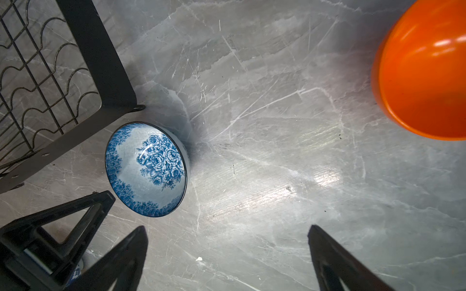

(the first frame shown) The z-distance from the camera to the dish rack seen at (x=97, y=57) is 18.6 centimeters.
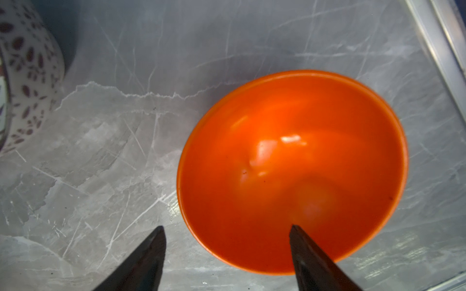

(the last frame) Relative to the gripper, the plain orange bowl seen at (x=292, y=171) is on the right.
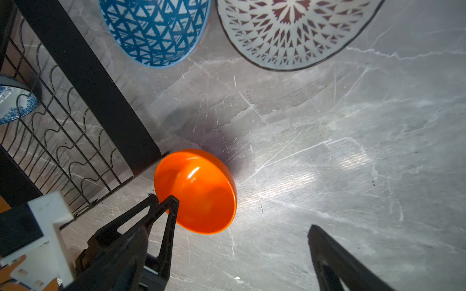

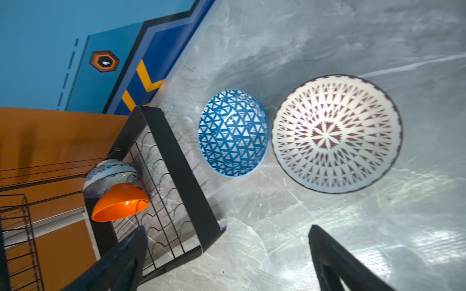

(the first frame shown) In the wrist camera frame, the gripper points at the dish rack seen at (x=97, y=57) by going up.
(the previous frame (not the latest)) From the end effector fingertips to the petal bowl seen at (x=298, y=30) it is 17.1 centimeters.
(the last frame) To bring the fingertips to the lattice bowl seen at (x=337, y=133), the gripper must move 13.8 centimeters right, 0.4 centimeters up and 12.2 centimeters forward.
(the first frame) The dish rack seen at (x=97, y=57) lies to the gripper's left.
